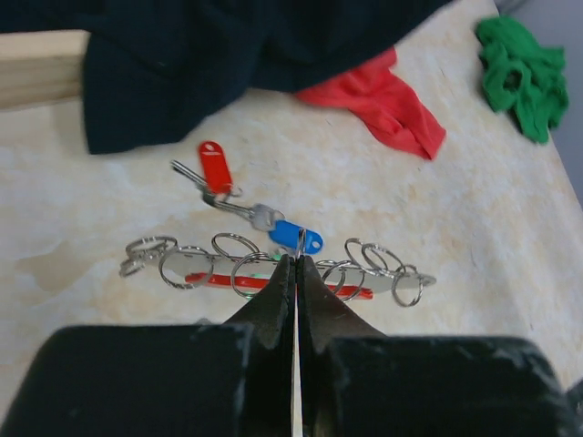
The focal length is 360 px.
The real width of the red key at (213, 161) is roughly 2 centimeters.
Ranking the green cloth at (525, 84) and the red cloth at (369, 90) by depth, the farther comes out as the green cloth.
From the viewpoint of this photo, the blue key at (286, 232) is 31 centimeters away.
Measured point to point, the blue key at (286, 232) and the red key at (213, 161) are 9 centimeters apart.
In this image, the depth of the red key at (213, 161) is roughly 29 centimeters.
